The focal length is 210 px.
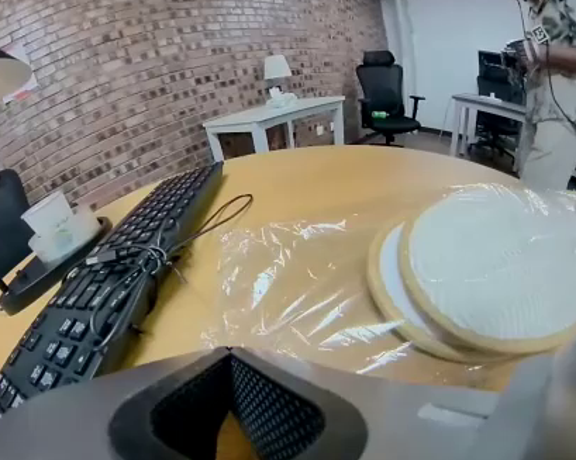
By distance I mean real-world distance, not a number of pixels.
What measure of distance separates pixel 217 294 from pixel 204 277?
2.3 centimetres

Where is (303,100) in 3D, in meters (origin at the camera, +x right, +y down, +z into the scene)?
(0.149, -0.927, 1.454)

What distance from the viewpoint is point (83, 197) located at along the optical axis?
88.5cm

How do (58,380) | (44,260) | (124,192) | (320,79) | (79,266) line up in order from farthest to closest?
(320,79) → (124,192) → (44,260) → (79,266) → (58,380)

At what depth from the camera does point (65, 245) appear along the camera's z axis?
18.4 cm

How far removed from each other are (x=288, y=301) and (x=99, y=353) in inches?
4.78

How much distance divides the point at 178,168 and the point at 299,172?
128.4 centimetres

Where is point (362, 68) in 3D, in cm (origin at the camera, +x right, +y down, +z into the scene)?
(89.3, -172.7, 207.0)

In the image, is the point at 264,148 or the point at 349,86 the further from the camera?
the point at 349,86

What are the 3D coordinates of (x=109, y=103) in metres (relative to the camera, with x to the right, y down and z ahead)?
(-0.961, -0.777, 0.843)

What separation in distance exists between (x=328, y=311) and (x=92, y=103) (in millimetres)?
1478

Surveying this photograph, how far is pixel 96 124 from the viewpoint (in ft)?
2.712

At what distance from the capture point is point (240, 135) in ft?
5.166

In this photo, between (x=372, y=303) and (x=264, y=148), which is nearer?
(x=372, y=303)

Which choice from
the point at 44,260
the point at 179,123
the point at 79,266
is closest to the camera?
the point at 79,266

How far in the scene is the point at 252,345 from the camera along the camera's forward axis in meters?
0.115

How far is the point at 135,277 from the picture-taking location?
11.7cm

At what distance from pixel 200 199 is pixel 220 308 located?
0.151 metres

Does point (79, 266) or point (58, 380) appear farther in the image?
point (79, 266)

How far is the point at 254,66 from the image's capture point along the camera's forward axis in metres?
1.472

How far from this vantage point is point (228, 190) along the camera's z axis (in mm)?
300

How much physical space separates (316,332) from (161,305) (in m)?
0.114

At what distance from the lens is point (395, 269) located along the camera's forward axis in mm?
152
